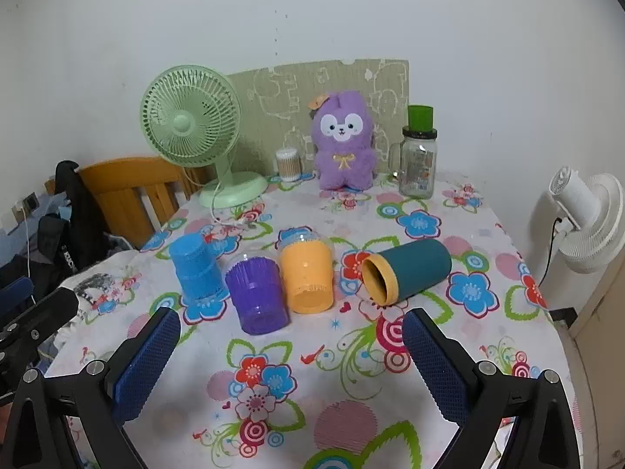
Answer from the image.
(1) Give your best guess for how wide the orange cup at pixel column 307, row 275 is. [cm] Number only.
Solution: 6.1
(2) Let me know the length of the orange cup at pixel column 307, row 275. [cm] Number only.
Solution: 9.0
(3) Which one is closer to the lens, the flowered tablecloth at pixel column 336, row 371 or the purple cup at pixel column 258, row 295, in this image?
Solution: flowered tablecloth
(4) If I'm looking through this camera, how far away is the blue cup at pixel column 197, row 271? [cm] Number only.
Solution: 34.3
